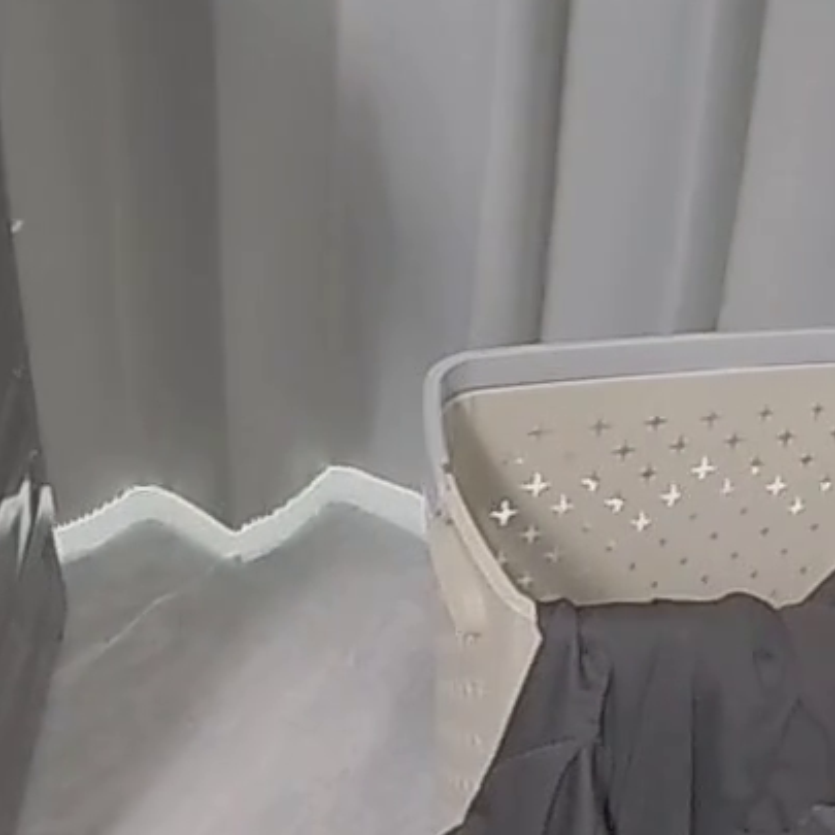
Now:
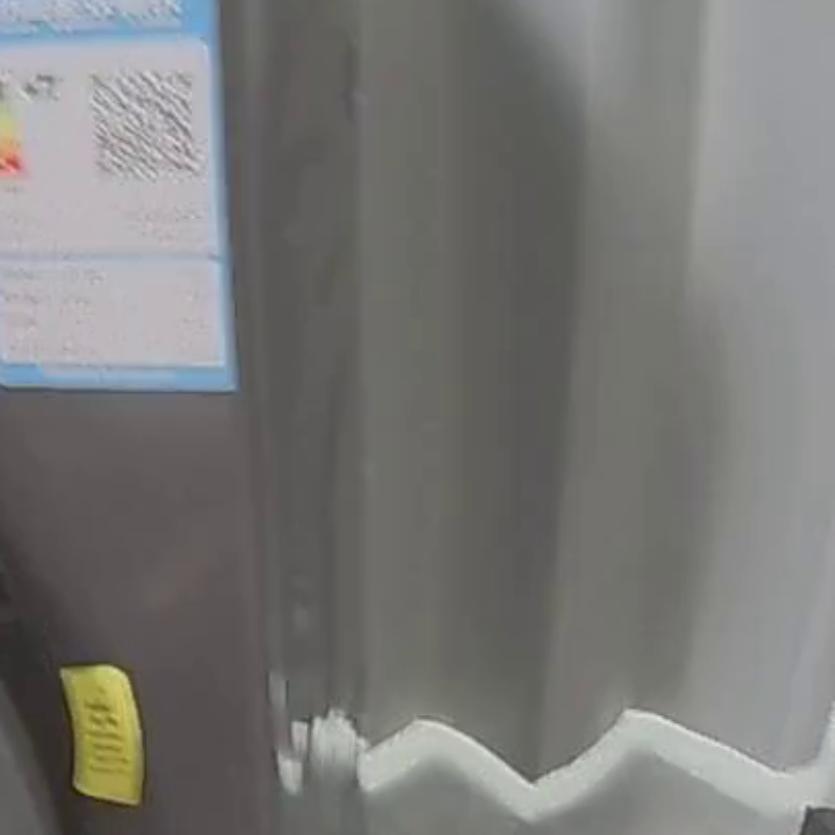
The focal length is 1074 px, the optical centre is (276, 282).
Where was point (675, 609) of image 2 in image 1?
[355, 369]
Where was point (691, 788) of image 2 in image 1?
[380, 530]
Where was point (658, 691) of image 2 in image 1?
[349, 446]
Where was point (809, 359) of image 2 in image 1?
[447, 130]
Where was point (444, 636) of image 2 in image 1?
[142, 399]
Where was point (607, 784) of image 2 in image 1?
[304, 531]
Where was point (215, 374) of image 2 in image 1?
out of view
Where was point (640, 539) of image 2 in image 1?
[309, 302]
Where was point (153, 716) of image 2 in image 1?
out of view
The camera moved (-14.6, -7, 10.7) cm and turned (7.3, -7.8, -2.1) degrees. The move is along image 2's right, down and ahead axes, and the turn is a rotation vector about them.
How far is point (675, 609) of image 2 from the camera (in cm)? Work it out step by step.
Same point in image 1: (355, 369)
Lens distortion: too large to triangulate
Depth by eye: about 93.2 cm
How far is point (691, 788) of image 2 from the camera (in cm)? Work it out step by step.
Same point in image 1: (380, 530)
Lens distortion: too large to triangulate
Depth by eye: about 89.1 cm
